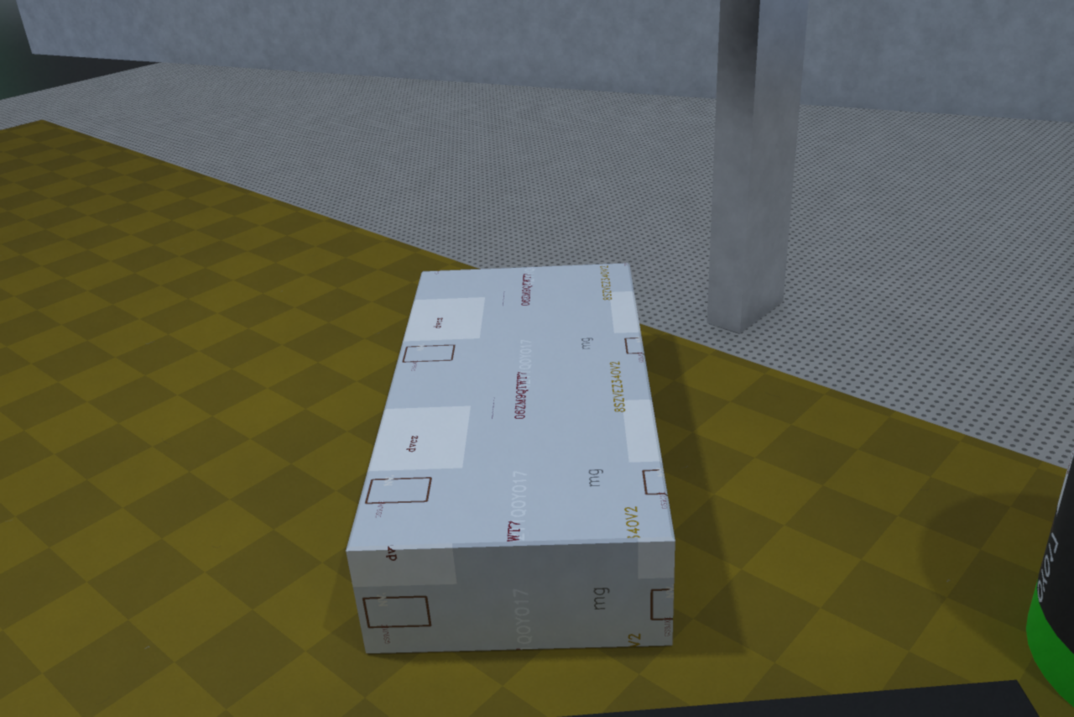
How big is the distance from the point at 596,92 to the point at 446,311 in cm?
366.3

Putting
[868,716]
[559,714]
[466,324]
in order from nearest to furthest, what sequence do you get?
[868,716] → [559,714] → [466,324]

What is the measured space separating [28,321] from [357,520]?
0.289 metres

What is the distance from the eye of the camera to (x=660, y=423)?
0.365 metres

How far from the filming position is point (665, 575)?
0.256 meters

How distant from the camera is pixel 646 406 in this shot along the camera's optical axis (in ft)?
0.997

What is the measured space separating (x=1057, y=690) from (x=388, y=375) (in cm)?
26.2

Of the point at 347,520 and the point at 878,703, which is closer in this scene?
the point at 878,703

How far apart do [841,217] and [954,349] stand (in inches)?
29.00

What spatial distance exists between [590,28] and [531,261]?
5.451 feet

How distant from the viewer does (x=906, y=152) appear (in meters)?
3.073

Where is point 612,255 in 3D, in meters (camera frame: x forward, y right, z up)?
(2.505, 0.194, 0.265)

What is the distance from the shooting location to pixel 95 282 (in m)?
0.503

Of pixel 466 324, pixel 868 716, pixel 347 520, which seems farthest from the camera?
pixel 466 324

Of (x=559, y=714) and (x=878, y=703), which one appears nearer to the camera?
(x=878, y=703)

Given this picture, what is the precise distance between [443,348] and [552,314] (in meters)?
0.045

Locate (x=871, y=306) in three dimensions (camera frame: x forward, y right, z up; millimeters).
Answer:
(2191, 754, 116)

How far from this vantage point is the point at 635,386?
1.032 ft

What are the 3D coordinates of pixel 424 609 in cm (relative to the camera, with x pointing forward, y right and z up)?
(26.3, -3.0, -6.8)

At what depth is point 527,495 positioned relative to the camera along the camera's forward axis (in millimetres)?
268

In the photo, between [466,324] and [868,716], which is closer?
[868,716]

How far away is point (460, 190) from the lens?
9.788 feet

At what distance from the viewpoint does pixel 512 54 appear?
3.969 meters
